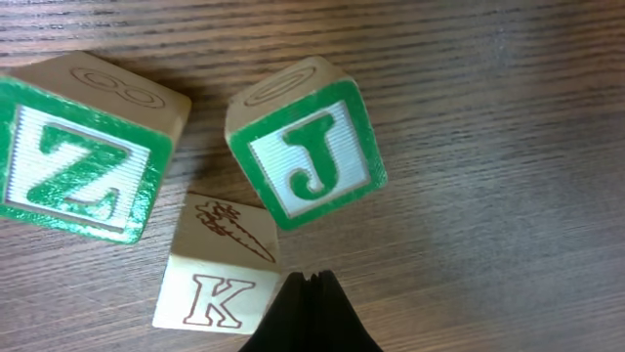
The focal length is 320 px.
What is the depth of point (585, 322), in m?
0.20
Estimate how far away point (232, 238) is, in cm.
9.3
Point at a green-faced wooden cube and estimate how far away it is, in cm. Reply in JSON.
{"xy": [92, 120], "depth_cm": 5.9}
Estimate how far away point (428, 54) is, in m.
0.10
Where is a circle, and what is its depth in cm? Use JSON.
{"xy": [291, 79], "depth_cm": 7.9}
